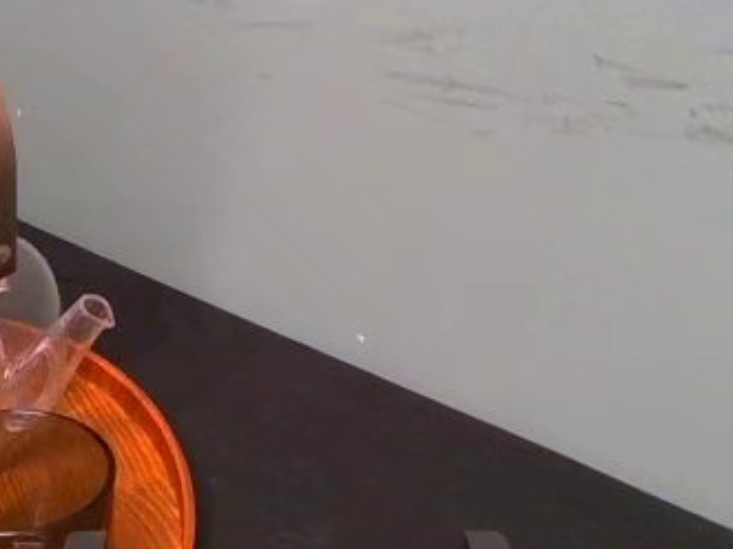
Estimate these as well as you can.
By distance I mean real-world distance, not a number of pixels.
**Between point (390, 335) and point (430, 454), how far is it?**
About 8.5 cm

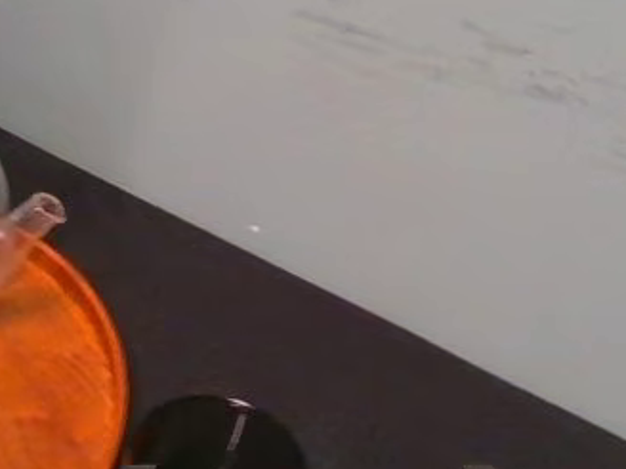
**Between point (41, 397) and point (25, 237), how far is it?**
About 7.4 cm

